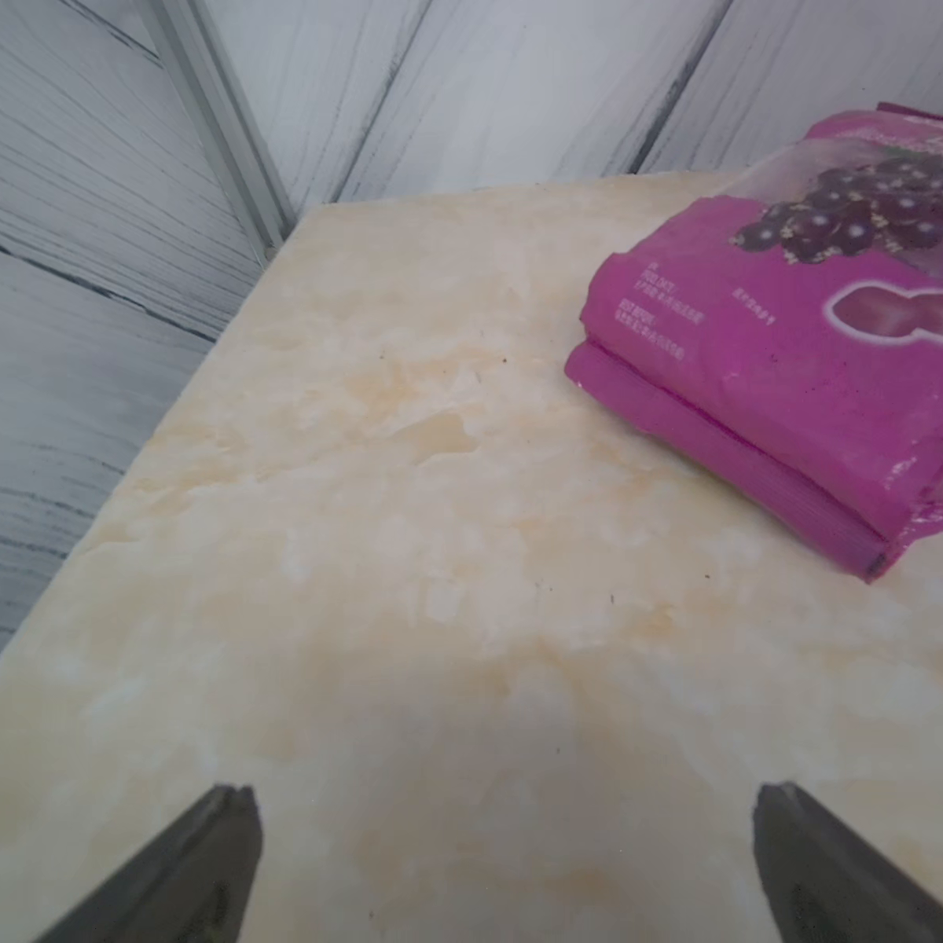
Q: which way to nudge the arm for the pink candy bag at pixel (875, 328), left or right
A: Right
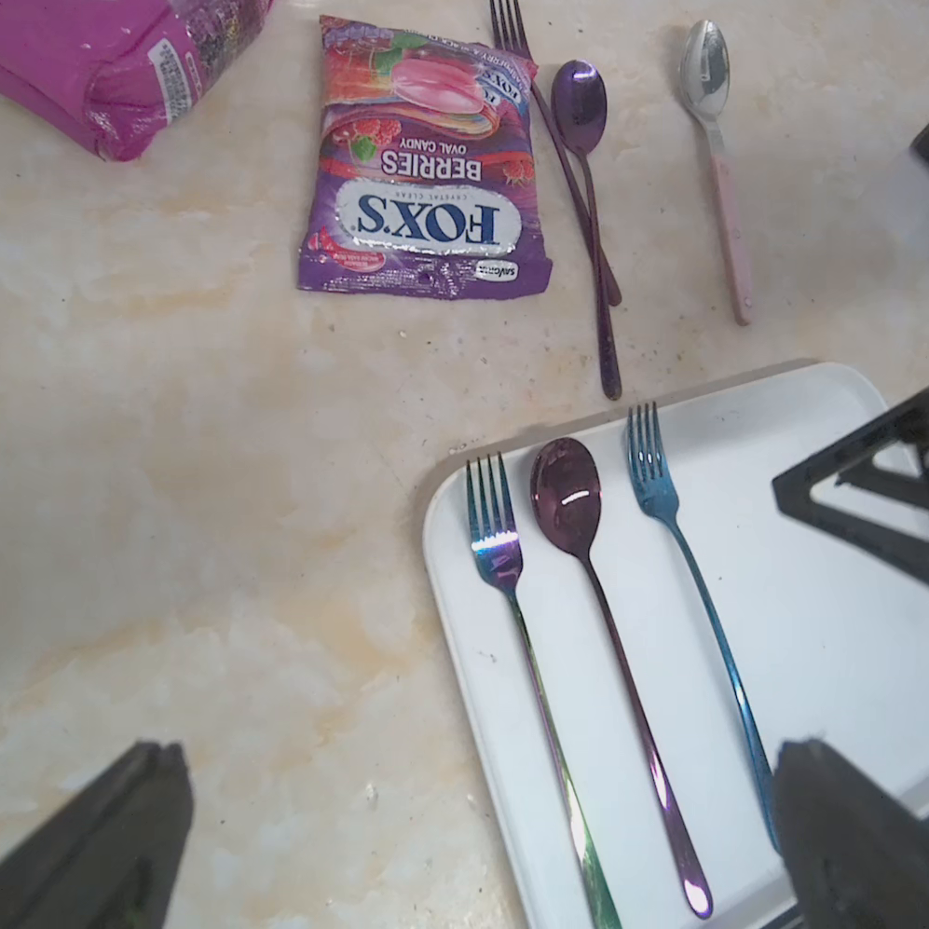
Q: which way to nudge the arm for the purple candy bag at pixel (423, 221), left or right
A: Left
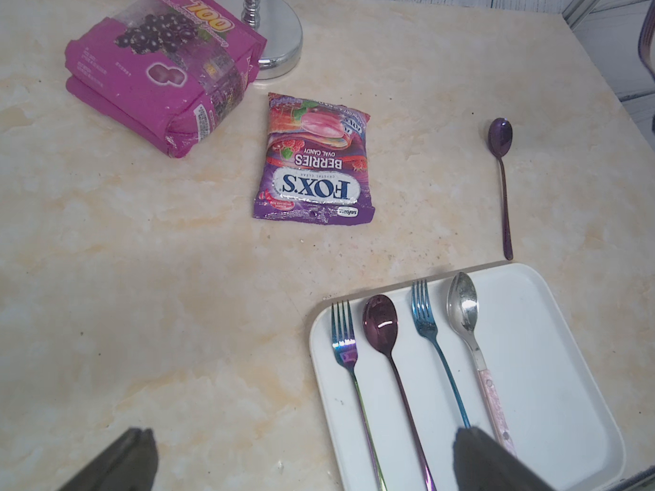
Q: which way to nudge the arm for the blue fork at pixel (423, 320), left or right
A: Right
